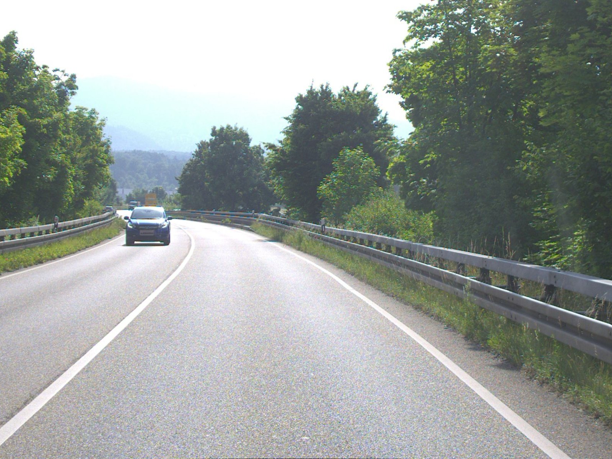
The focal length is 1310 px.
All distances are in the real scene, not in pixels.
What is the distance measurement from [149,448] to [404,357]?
5795mm

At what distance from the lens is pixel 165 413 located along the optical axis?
10.5 meters

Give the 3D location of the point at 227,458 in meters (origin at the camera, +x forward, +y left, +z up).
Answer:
(8.58, 0.51, -1.49)

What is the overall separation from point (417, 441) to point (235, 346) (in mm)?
6430

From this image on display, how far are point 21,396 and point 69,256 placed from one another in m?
29.0

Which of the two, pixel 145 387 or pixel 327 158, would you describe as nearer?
pixel 145 387

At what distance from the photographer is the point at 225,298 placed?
23683 mm

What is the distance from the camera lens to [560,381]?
37.5ft

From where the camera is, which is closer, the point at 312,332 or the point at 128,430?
the point at 128,430

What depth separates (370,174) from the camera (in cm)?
5781

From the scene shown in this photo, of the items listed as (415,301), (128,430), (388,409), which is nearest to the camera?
(128,430)

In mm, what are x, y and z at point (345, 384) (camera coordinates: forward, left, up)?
(12228, -373, -1432)

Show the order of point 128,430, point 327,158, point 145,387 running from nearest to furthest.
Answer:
point 128,430, point 145,387, point 327,158

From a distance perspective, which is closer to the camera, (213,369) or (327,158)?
(213,369)

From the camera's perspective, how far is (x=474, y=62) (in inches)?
1163

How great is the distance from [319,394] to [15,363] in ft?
12.9

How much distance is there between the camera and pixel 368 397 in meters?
11.4

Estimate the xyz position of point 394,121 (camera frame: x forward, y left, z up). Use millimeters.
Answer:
(67461, -4580, 5529)

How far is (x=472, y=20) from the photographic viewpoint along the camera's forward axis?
2948 centimetres

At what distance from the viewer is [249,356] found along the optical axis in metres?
14.4

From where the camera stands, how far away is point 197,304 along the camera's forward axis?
22256 mm

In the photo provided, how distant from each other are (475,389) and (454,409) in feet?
4.03

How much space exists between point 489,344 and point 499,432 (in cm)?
524
